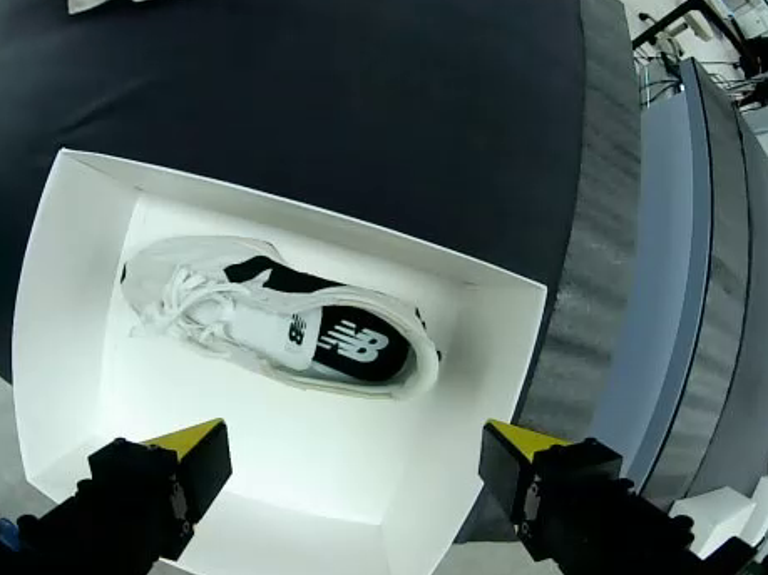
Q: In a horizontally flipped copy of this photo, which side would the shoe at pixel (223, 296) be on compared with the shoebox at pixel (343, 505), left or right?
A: Right.
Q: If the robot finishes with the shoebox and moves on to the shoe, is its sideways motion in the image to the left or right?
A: Left.
